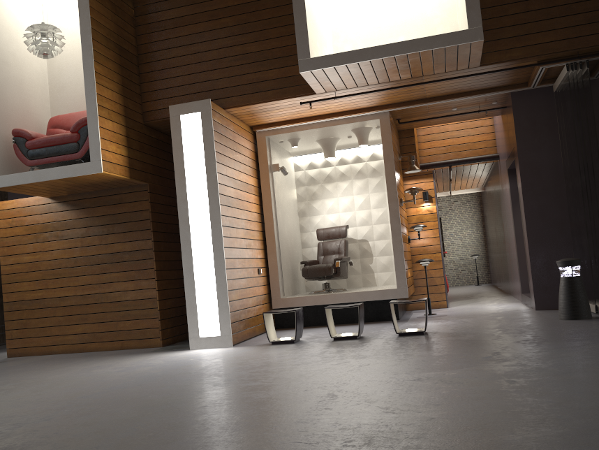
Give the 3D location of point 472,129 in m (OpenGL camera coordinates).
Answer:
(3.25, 1.79, -11.72)

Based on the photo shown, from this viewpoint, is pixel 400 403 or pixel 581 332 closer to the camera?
pixel 400 403

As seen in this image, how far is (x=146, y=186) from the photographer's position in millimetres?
8423

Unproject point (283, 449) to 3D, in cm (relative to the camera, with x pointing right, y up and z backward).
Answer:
(-8, -107, -291)

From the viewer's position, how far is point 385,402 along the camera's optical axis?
146 inches

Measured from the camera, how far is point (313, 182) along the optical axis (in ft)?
35.7

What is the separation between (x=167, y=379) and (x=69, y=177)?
3.24 m

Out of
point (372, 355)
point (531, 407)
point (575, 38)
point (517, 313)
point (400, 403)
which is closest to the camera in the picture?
point (531, 407)

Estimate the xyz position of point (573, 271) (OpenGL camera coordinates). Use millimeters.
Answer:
(3114, -529, -7073)

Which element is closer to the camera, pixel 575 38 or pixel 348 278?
pixel 575 38

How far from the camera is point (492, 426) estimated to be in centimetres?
298

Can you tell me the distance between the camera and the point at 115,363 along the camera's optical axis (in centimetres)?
691

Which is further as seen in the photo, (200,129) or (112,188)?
(112,188)

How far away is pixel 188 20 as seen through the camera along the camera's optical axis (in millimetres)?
8396

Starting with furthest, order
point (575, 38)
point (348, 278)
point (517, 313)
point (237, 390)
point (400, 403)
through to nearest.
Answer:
point (348, 278)
point (517, 313)
point (575, 38)
point (237, 390)
point (400, 403)

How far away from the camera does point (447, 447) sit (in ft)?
8.89

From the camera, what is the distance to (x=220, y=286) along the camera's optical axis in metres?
7.58

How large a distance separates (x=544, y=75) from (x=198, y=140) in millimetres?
4434

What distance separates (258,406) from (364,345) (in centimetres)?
271

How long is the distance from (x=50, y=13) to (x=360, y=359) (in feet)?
22.5

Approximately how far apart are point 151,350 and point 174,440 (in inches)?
193

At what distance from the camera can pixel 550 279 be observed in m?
8.47

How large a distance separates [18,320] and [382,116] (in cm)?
601
